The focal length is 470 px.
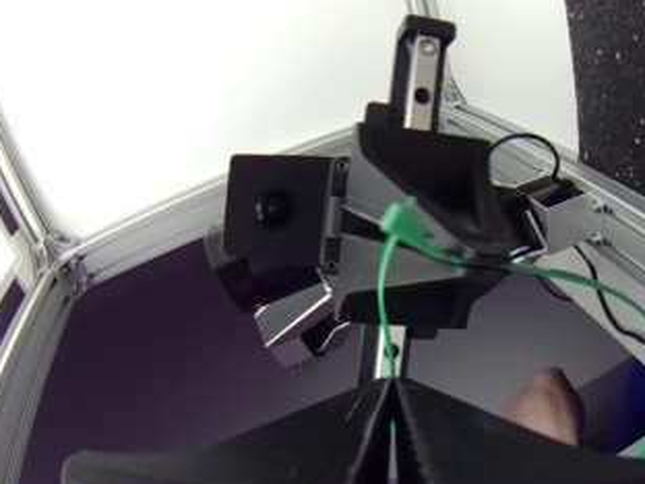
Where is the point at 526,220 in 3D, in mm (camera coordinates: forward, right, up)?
(444, 204, 23)

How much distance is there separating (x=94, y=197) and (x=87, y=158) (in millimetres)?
71

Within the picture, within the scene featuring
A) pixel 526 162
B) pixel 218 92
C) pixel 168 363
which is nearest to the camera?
pixel 526 162

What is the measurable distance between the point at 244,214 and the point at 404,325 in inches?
3.21

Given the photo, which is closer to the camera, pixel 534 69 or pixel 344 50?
pixel 534 69

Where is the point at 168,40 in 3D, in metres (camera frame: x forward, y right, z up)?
(0.674, -0.254, 0.318)

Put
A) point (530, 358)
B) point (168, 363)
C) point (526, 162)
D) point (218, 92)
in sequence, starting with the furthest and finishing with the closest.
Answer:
point (168, 363) → point (530, 358) → point (218, 92) → point (526, 162)

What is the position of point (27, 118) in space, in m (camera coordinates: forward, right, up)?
(0.671, -0.511, 0.210)

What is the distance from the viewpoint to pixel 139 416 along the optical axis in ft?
5.301

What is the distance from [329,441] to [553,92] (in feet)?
1.745

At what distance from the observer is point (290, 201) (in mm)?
194

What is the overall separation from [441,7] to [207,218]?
20.23 inches

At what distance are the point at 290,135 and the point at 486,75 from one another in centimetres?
33.7

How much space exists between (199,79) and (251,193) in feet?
1.956

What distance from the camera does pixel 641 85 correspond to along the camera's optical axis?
1.044ft

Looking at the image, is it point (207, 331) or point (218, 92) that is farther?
point (207, 331)

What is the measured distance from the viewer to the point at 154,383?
1.731 m

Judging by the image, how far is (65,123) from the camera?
692mm

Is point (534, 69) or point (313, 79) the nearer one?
point (534, 69)

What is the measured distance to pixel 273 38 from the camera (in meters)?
0.706

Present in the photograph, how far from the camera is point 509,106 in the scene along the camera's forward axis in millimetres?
596

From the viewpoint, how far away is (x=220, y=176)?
788mm

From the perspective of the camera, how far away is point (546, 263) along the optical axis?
645 millimetres
